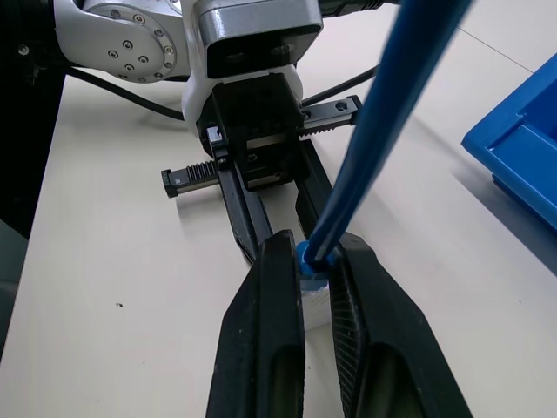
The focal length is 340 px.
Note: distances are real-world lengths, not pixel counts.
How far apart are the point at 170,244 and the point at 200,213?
0.94 inches

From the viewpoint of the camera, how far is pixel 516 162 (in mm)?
171

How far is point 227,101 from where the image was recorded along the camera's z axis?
0.149 m

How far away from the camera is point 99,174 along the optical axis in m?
0.214

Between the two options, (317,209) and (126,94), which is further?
(126,94)

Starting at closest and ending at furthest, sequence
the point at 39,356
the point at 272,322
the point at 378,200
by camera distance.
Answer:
1. the point at 272,322
2. the point at 39,356
3. the point at 378,200

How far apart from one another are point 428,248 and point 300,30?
0.126 metres

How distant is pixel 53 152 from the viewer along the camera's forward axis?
22.8 centimetres

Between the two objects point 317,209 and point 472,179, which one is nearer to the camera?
point 317,209

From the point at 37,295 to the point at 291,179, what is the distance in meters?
0.137

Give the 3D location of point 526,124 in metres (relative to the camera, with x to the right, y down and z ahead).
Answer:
(0.129, -0.043, 0.173)

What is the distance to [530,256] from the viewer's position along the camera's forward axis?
178mm

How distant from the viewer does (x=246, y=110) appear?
0.488 ft

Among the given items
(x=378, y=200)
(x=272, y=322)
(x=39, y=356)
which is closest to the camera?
(x=272, y=322)

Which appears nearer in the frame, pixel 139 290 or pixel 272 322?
pixel 272 322

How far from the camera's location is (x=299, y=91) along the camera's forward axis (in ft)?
0.564

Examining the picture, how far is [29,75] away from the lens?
22.0 cm

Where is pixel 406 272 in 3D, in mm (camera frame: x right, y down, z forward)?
(66, 32, 170)

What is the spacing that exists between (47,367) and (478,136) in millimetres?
236

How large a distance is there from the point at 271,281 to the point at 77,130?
0.231 m

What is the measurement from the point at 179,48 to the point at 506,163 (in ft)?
0.637

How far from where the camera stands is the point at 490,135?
18.0 cm

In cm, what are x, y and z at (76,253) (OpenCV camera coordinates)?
(-10.3, 2.4, 17.8)
